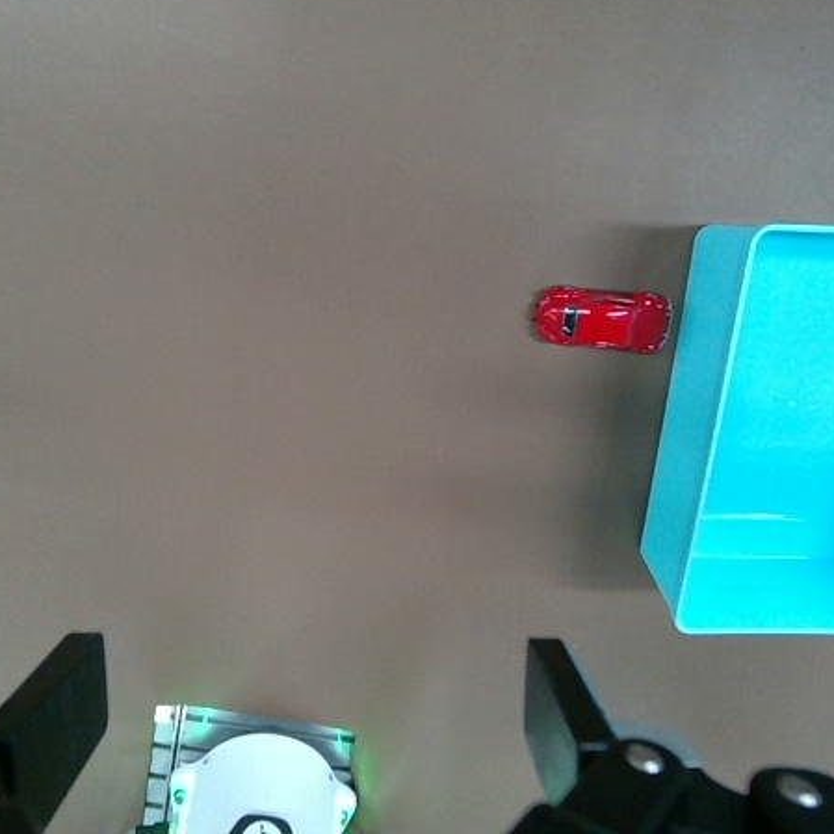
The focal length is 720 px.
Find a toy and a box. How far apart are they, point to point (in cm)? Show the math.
Toy: at (602, 320), depth ≈ 56.2 cm
Box: at (805, 430), depth ≈ 62.8 cm
Offset in the image plane ≈ 22.0 cm
Depth offset = 62.8 - 56.2 = 6.6 cm
Total distance = √(offset in the image plane² + depth offset²) = √(22.0² + 6.6²) = 23.0 cm
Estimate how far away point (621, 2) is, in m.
0.519
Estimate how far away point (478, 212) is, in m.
0.563
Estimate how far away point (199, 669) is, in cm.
68.9
